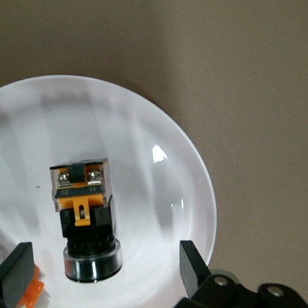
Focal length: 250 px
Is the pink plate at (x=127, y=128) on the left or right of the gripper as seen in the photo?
right

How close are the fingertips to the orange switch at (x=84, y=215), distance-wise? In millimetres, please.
41

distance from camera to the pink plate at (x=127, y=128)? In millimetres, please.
158

